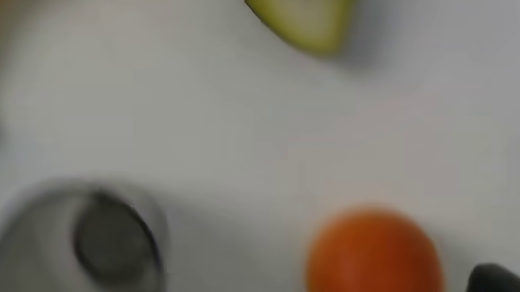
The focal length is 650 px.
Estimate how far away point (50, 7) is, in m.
0.371
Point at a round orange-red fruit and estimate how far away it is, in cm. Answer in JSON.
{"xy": [374, 273], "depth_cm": 31.4}
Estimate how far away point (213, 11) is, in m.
0.373
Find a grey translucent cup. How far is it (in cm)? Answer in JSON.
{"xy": [78, 273], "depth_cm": 29.9}
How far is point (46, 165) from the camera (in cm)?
36.9
